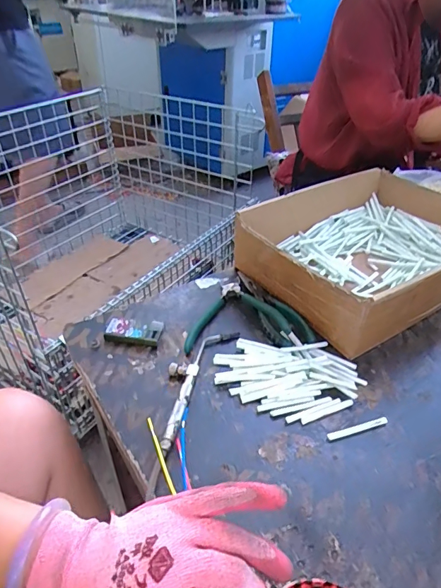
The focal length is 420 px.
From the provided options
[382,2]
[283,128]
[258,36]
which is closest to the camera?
[382,2]

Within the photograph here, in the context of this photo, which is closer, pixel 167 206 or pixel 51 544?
pixel 51 544

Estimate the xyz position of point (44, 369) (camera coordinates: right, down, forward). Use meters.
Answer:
(-0.364, 0.156, 0.874)

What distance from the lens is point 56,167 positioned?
1332mm

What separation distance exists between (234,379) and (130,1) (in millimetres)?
2097

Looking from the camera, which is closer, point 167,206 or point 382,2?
point 382,2

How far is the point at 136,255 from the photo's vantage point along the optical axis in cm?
146.2

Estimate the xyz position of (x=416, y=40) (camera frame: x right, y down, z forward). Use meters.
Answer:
(0.388, -0.501, 0.833)

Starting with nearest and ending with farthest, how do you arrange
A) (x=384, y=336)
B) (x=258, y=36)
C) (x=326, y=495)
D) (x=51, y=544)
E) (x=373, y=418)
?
(x=51, y=544), (x=326, y=495), (x=373, y=418), (x=384, y=336), (x=258, y=36)

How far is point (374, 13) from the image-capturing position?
2.650 feet

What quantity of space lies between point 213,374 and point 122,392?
0.10m

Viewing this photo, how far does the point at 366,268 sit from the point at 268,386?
0.28 metres

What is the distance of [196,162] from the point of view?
1303 mm

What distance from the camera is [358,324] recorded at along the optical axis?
1.495ft

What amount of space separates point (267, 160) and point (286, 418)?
3.023 feet

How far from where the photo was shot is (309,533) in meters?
0.34

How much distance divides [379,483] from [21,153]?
133.7 centimetres

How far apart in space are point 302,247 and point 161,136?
0.91 metres

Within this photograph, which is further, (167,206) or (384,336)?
(167,206)

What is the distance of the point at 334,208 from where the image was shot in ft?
2.25

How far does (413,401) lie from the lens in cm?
44.7

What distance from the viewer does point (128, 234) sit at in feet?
5.15

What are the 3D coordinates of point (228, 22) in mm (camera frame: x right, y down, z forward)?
(30, -1003, 1557)
